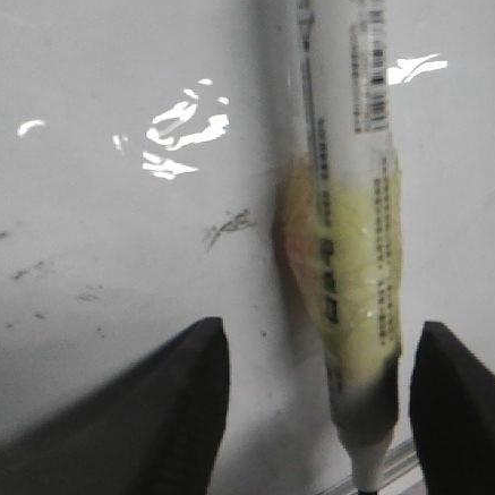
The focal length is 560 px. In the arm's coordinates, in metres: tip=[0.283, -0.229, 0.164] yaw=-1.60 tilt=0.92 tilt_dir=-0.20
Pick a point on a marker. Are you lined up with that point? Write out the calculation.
Marker: at (350, 212)
Spot straight below the gripper: (320, 359)
Gap right in the picture ≈ -0.002 m
Gap up in the picture ≈ 0.019 m
Picture right, in the arm's axes = (cos(yaw), sin(yaw)) = (cos(-1.60), sin(-1.60)) = (-0.029, -1.000)
Picture up, in the arm's axes = (-sin(yaw), cos(yaw)) = (1.000, -0.029)
Move = gap right * picture right + gap up * picture up = -0.002 * (-0.029, -1.000) + 0.019 * (1.000, -0.029) = (0.019, 0.001) m
Goal = tip + move = (0.283, -0.229) + (0.019, 0.001) = (0.302, -0.228) m
Distance to move = sqrt(0.019^2 + 0.001^2) = 0.019 m
Lined up (within 0.02 m)? 0.019 < 0.02, so yes
